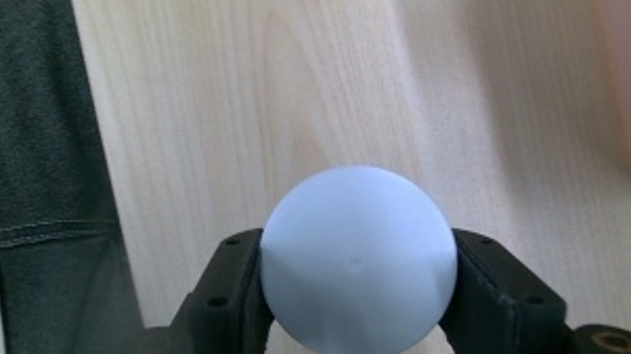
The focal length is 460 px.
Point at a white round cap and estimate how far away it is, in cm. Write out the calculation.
Position in the image: (359, 246)
Edges: (263, 263), (455, 263)
Size in pixels = 455 - 263 = 192 px
Actual size ≈ 3.6 cm
Distance from the camera = focal length × actual size / size in pixels = 460 × 3.6 / 192 = 8.6 cm
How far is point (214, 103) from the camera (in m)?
0.161
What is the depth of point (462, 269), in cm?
8.7
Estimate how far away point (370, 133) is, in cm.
15.5
